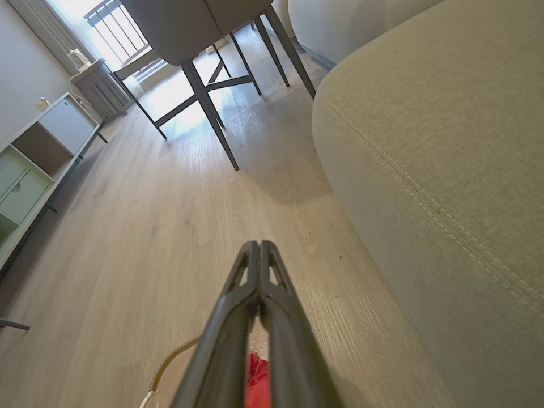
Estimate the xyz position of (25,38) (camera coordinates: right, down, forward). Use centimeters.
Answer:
(-267.5, -180.2, 280.7)

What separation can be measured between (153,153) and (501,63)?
5.900ft

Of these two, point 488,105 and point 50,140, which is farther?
point 50,140

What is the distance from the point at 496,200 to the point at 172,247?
92.8 centimetres

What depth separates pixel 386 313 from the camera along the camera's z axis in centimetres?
51.4

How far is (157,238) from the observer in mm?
1045

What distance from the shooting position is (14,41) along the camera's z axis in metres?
2.64

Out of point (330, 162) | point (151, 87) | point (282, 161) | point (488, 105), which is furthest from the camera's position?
point (151, 87)

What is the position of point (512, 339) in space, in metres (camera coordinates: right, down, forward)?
(0.153, 0.086, 0.182)

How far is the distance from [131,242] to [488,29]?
1.20 meters

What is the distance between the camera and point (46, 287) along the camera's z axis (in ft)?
4.03

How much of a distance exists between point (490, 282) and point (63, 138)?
260.5cm

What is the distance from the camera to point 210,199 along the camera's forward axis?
3.469 ft

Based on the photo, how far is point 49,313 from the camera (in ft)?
3.50

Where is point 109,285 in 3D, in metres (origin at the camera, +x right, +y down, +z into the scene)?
(-0.592, 0.299, 0.985)

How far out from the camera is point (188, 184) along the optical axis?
1230 mm

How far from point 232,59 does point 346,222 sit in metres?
1.99

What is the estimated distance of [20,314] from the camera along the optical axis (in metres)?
1.17

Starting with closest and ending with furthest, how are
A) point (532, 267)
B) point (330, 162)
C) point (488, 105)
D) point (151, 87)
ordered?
point (532, 267) < point (488, 105) < point (330, 162) < point (151, 87)

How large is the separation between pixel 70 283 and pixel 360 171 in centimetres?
132.2

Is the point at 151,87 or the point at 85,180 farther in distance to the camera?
the point at 151,87

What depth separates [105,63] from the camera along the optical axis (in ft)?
9.92

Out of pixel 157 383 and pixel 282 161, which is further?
pixel 282 161
